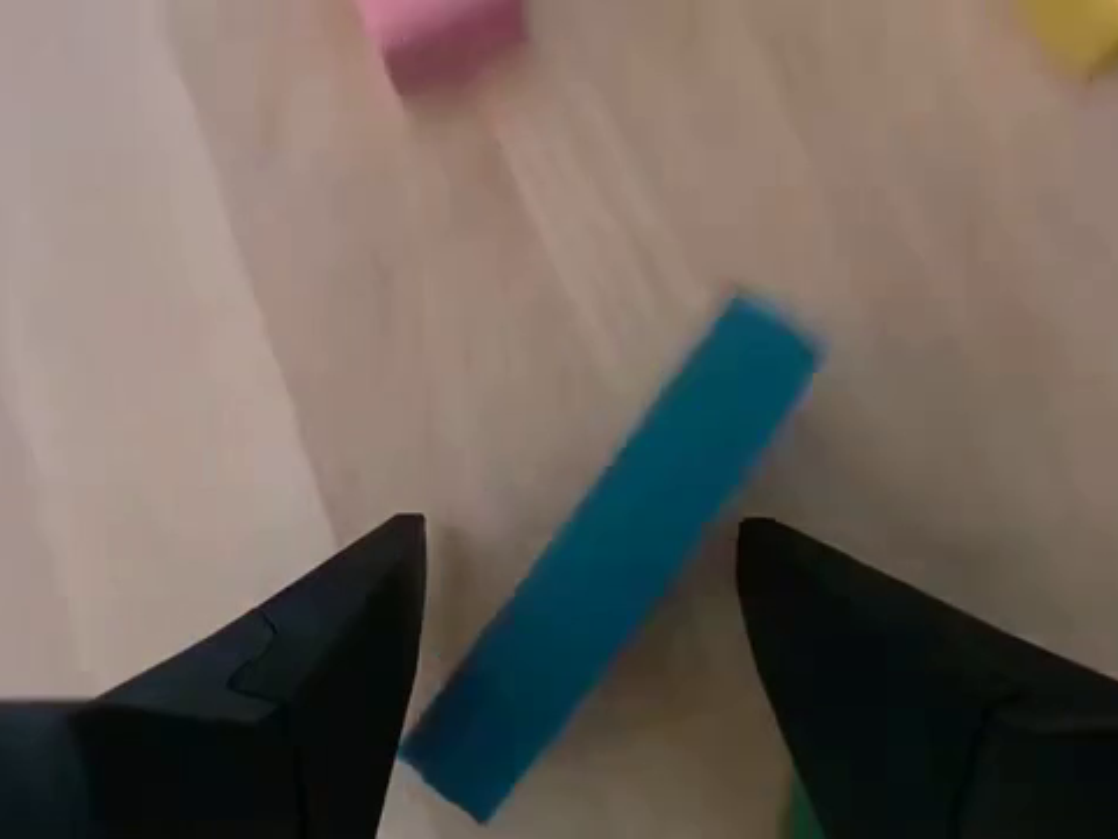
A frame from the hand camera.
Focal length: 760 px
### Tell me the width of the teal bar at (620, 548) in the real world. In cm, please. Leave out the unit.
1.5

### what length is the teal bar at (620, 548)
In cm, please. Leave out the unit.
7.4

